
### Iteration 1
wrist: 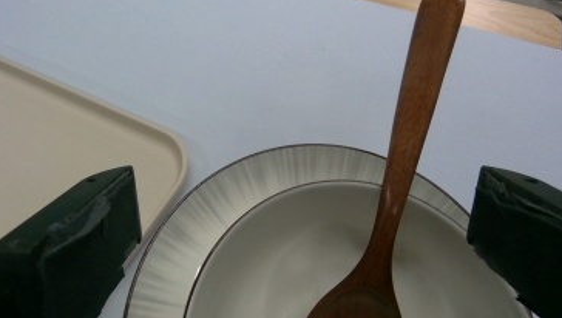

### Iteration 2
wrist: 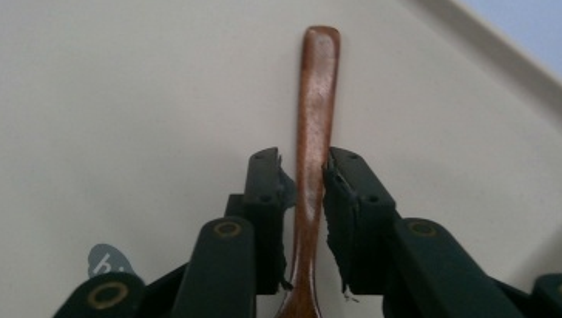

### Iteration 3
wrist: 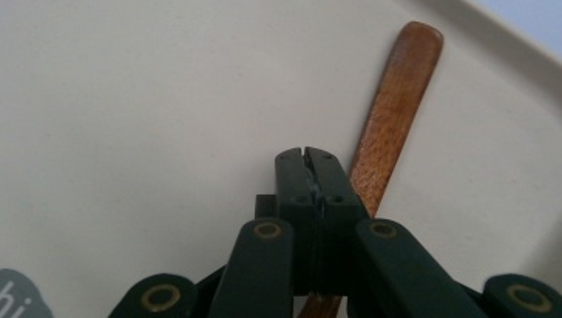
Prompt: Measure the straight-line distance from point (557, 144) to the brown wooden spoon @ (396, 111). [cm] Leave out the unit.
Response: 5.5

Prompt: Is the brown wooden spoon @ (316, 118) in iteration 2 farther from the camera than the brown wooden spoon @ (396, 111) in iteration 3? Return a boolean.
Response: True

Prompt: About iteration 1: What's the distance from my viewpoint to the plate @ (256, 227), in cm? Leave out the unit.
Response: 13.5

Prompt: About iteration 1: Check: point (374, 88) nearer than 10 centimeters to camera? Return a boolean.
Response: False

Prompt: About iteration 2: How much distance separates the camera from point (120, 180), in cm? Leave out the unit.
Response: 14.9

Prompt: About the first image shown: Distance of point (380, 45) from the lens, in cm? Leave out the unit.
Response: 29.6

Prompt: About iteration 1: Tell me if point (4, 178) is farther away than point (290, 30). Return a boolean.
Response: False

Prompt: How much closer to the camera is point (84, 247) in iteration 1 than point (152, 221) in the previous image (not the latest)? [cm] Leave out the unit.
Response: 8.1

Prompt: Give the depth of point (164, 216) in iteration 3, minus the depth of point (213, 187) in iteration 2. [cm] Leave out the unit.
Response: -3.0

